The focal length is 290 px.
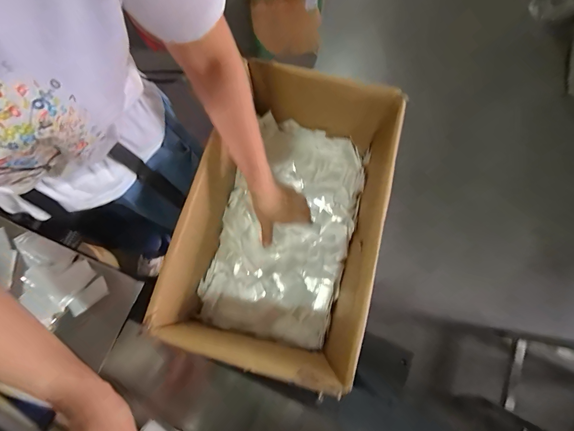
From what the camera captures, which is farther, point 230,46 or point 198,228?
point 198,228

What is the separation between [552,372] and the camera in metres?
1.15

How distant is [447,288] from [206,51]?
1.20 metres

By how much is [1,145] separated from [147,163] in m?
0.25

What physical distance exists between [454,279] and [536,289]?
0.27 metres

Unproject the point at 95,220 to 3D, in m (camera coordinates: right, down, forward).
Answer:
(-0.389, 0.010, 0.585)

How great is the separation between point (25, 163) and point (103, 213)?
378mm

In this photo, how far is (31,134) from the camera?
217mm

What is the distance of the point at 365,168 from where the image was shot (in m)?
0.67

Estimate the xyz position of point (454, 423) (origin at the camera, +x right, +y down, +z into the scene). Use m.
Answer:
(0.554, 0.690, 0.975)

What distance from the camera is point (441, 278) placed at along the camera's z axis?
1.20 meters

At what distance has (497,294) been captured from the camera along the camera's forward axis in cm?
113.8

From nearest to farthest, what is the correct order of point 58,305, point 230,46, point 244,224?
point 230,46, point 58,305, point 244,224

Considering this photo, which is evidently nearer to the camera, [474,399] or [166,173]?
[166,173]

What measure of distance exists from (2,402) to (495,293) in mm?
1425

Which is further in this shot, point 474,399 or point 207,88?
point 474,399

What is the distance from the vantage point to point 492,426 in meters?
1.04

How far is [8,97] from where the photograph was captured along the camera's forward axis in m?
0.19

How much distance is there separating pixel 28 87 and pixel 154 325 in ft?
1.09

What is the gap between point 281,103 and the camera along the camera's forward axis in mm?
984

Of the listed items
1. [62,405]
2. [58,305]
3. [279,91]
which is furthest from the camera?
[279,91]

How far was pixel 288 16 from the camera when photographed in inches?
56.03

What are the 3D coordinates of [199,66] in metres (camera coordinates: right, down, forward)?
(-0.113, -0.191, 0.374)
